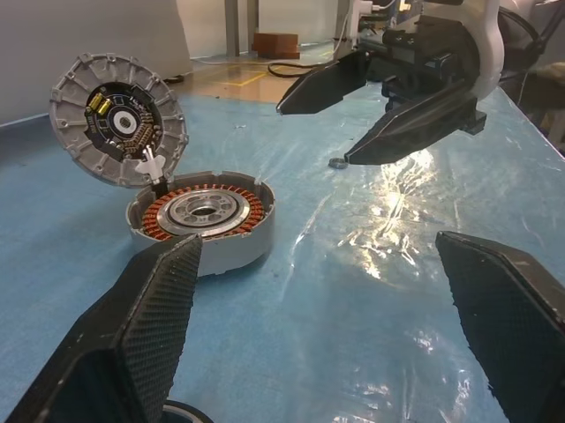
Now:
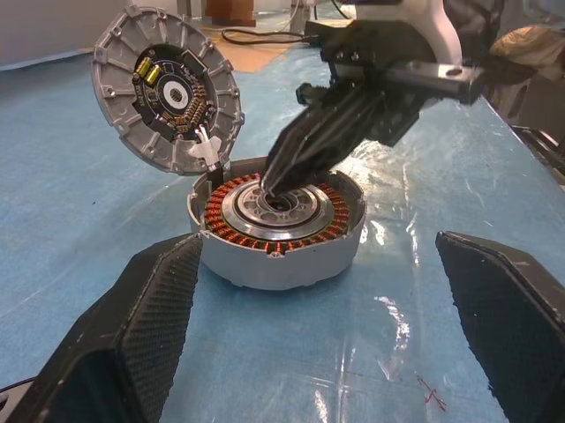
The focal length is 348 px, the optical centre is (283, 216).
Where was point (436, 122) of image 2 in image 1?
[486, 155]
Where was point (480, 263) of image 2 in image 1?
on the gripper
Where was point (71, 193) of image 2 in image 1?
hidden
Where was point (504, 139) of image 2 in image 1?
[561, 174]
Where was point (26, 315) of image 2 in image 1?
hidden
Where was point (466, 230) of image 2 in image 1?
hidden
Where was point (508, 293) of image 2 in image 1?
on the gripper
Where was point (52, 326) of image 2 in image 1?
hidden
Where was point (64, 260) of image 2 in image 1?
hidden
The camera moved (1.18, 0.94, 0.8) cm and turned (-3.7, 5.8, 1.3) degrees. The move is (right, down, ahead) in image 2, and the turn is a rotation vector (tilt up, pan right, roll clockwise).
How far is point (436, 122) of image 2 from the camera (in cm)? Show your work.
In image 1: (486, 155)
Lens distortion: small
Without the rotation = (486, 155) rotated by (3.7, -5.8, -1.3) degrees = (442, 131)
Disparity in y = 131 − 122 = 9 px, too small to triangulate
Depth by eye ≈ 39.9 cm
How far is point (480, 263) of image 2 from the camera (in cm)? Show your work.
In image 1: it moves with the camera, so can't triangulate
Depth by eye ≈ 8.1 cm
